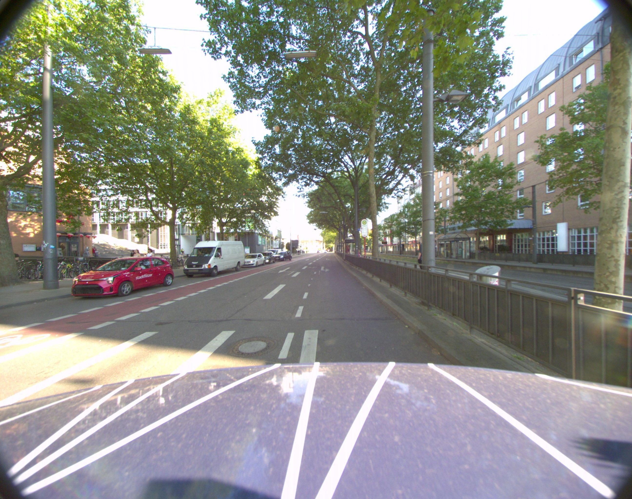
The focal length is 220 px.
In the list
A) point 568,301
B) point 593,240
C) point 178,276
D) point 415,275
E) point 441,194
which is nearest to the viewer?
point 415,275

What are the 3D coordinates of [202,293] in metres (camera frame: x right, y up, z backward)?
(-4.69, -1.73, -9.11)

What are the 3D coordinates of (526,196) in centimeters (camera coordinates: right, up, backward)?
(3053, 810, -3246)

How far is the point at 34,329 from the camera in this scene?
525cm

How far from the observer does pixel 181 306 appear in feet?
23.6

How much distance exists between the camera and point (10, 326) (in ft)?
18.2

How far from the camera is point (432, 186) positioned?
16.9ft

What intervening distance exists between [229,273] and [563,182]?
23.1 m

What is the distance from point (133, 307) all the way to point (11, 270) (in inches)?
370

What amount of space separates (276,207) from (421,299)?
34.0 metres

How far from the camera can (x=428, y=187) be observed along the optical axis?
516cm

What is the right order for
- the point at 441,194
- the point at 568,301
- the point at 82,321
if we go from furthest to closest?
the point at 441,194, the point at 568,301, the point at 82,321

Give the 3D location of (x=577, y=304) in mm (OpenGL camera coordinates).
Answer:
(7872, -1583, -6714)

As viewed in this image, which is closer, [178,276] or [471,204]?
[178,276]

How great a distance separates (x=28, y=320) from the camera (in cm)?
606

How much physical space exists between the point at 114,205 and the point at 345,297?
2776 centimetres

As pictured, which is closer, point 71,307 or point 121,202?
point 71,307

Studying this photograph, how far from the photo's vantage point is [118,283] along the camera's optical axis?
8.13 metres

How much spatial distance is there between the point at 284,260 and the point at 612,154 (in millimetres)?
34495

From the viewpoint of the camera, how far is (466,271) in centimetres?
1606

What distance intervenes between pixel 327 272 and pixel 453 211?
1941 cm

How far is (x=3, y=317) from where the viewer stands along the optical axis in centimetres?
645

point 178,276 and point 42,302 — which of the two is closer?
point 42,302
